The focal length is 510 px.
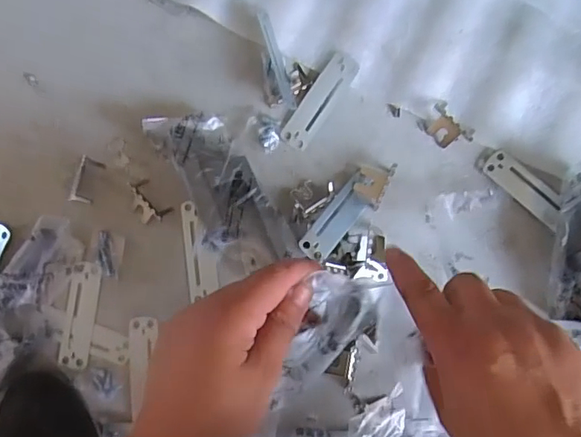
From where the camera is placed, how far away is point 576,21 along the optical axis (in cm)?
46.4

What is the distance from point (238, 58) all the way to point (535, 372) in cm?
35.7

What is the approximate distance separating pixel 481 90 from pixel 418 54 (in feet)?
0.21

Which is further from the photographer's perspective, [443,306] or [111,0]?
[111,0]

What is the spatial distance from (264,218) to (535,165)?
249 mm

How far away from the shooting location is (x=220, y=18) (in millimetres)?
463

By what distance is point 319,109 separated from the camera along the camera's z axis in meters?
0.47

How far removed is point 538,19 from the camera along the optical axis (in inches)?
18.27

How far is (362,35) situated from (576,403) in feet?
1.13

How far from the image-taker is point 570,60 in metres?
0.46

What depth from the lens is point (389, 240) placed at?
1.546 feet

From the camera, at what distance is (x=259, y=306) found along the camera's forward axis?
273mm

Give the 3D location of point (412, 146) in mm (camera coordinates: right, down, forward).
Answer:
(111, -66, 468)

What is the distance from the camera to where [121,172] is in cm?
47.2

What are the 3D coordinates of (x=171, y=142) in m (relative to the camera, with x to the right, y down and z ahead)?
(-0.102, -0.065, 0.439)

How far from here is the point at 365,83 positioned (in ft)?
1.54

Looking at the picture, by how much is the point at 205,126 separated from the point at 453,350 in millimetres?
282

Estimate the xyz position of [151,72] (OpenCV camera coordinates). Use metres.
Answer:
(-0.130, -0.136, 0.479)

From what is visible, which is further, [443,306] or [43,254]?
[43,254]

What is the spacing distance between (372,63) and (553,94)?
0.16 metres
